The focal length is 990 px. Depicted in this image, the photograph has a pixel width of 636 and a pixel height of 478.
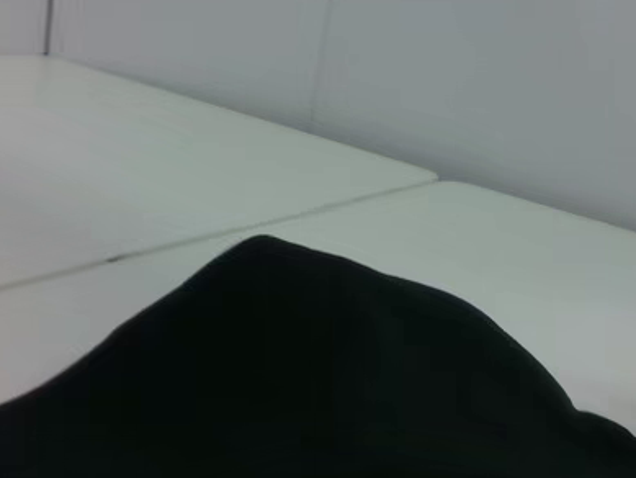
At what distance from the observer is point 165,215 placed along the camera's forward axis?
2.252 ft

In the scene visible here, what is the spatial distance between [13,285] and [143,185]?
228mm

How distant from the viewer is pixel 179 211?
27.39 inches

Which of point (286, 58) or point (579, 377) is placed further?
point (286, 58)

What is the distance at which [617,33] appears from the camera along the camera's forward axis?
33.94 inches

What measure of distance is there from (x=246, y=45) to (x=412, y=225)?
38.0 centimetres

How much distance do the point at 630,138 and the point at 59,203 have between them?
49.3 cm

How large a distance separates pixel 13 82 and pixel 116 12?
0.173 m

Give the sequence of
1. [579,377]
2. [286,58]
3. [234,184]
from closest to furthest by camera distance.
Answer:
[579,377], [234,184], [286,58]

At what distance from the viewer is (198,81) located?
109.4cm

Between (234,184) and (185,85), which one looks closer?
(234,184)

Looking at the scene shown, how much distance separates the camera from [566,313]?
2.080 ft

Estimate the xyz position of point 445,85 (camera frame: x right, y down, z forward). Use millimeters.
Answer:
(122, -147, 951)

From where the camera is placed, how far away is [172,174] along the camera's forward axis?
78.6cm

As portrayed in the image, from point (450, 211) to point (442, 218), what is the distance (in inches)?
0.96

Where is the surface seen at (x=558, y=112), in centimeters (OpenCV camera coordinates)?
(21.6, -11.4, 90.1)

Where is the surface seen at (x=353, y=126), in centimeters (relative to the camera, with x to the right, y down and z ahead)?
(3.7, -11.4, 101.0)

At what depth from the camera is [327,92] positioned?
101.8cm

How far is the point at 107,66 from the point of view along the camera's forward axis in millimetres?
1151

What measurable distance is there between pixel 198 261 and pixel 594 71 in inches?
17.48

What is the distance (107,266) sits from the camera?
1.894 ft

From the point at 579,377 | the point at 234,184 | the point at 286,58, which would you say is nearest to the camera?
the point at 579,377

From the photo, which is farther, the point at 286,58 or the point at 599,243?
the point at 286,58
